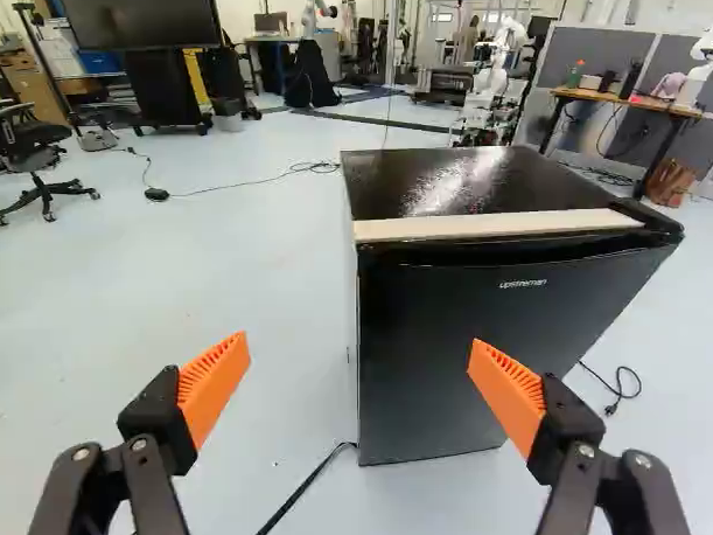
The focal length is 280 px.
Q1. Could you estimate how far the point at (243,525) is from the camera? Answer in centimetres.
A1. Depth: 71.0 centimetres.

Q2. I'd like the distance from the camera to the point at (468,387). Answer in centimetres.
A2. Roughly 56.8 centimetres.

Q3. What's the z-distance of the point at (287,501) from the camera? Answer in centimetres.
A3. Maybe 75.2 centimetres.

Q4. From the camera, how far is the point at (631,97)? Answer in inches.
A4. 86.2 inches.

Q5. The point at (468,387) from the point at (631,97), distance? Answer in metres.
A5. Roughly 3.044 metres.

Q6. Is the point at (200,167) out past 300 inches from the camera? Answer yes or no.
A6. no

